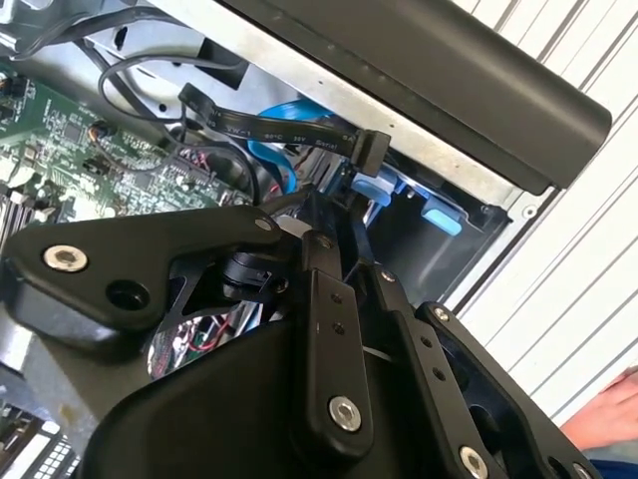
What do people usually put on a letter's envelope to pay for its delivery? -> A postage stamp
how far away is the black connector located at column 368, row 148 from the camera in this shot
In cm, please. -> 12.4
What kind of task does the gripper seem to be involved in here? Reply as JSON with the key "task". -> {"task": "working on the inside of an open computer, probably handling its cables"}
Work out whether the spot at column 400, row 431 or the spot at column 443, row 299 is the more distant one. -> spot at column 443, row 299
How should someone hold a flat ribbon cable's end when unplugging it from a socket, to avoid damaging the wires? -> By the connector, not the wires
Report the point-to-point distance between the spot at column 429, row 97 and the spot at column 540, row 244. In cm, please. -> 25.2
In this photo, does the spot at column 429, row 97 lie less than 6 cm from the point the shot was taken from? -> no
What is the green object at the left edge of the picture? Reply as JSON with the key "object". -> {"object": "circuit board"}
